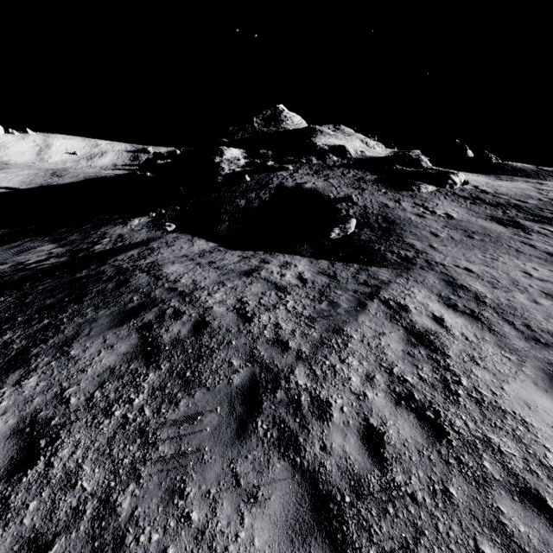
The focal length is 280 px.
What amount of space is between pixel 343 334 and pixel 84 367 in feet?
17.0

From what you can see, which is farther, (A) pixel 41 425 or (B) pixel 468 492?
(A) pixel 41 425

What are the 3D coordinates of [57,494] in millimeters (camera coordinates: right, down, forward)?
(-2689, 2678, 3395)

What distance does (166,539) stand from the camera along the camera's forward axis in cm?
303

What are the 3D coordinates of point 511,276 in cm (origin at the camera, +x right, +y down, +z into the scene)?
(790, -1, 931)

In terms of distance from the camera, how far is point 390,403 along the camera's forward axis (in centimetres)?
458

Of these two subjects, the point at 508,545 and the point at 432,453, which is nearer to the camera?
the point at 508,545

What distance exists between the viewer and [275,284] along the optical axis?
879cm

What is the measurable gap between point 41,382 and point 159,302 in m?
2.93

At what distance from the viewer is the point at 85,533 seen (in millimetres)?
3076

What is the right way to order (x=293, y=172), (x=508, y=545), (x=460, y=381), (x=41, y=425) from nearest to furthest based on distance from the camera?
(x=508, y=545)
(x=41, y=425)
(x=460, y=381)
(x=293, y=172)

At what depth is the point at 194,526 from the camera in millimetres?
3129

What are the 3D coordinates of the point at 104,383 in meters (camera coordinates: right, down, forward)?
(-3.05, 1.90, 4.91)

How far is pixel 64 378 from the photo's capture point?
196 inches

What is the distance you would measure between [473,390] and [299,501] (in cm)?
372

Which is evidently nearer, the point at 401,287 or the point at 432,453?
the point at 432,453

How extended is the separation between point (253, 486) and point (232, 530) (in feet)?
1.56

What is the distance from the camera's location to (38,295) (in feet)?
27.3

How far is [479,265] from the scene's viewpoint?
1010 cm

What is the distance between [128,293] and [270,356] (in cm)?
510

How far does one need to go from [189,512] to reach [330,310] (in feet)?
16.4

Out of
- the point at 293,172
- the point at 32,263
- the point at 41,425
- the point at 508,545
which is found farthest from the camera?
the point at 293,172

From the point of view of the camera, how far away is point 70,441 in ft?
13.1
